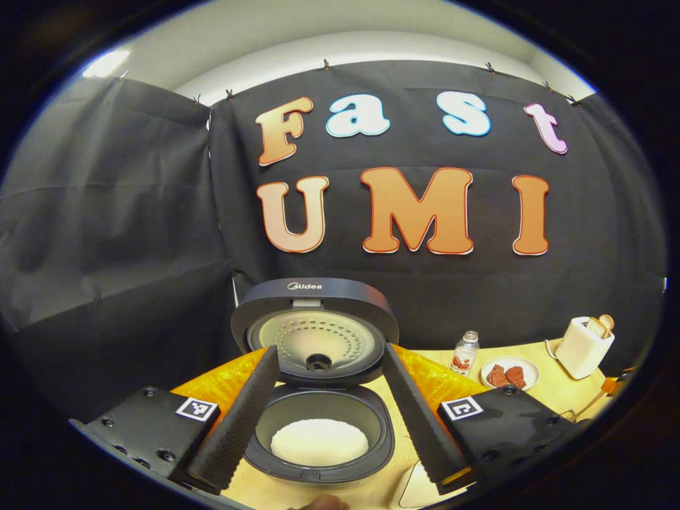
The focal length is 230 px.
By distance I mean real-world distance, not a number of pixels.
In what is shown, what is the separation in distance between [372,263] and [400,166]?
384mm

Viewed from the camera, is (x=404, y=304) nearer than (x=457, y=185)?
No

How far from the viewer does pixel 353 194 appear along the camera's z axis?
755 mm

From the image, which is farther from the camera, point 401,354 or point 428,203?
point 428,203

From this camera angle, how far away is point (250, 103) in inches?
34.27

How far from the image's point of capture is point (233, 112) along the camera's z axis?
913 millimetres

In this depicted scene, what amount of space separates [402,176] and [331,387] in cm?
68.4

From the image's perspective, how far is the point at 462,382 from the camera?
85 mm

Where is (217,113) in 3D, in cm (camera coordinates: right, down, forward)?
(-68.4, -93.4, 91.9)

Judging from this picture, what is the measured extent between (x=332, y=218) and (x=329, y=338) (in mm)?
575

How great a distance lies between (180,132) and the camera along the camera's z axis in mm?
737

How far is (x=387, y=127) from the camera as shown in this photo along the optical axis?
664 mm

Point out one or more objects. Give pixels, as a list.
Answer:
- dark rice cooker (320, 432)

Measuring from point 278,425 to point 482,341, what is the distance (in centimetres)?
69.9

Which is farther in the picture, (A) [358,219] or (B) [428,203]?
(A) [358,219]

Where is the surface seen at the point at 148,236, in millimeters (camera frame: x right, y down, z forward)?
(-677, -77, 590)

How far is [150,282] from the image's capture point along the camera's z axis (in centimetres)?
57.6

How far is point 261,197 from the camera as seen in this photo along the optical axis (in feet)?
3.04
